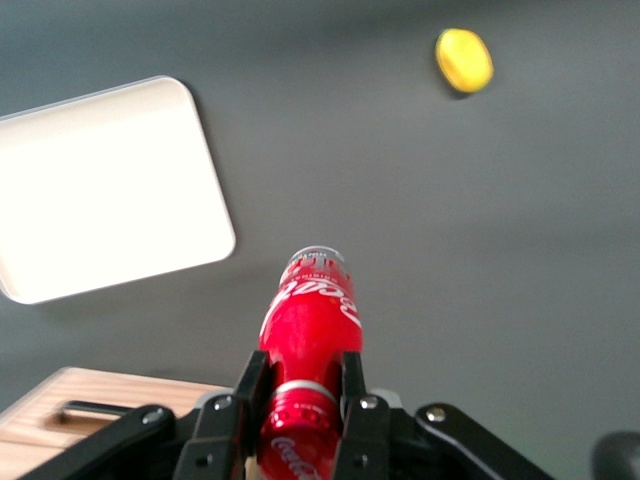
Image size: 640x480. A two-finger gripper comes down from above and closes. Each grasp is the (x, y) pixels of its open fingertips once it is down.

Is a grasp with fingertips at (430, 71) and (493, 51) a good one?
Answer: Yes

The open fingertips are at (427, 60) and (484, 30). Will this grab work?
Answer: Yes

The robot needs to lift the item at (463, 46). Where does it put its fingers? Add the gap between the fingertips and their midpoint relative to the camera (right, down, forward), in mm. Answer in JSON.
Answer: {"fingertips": [[435, 74], [489, 50]], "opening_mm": 75, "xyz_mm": [181, -235, 503]}

